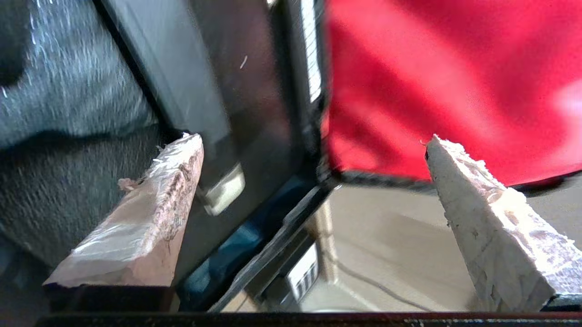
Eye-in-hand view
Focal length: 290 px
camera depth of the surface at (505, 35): 16.3 cm
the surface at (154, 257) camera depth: 7.4 cm
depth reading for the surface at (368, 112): 21.9 cm
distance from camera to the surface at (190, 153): 10.6 cm
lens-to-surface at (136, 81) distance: 12.4 cm
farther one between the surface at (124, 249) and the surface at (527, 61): The surface at (527, 61)
